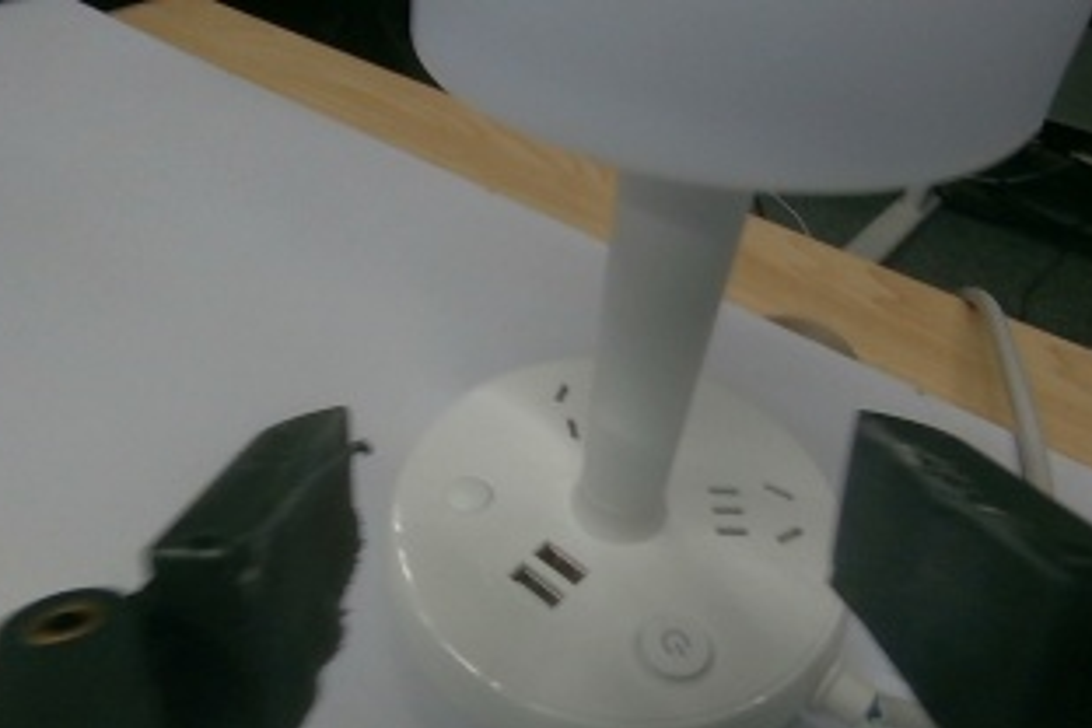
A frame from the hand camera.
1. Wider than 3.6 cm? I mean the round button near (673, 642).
no
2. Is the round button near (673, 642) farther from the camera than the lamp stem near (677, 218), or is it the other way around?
the round button
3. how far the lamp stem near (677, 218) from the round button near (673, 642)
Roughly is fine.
4 in
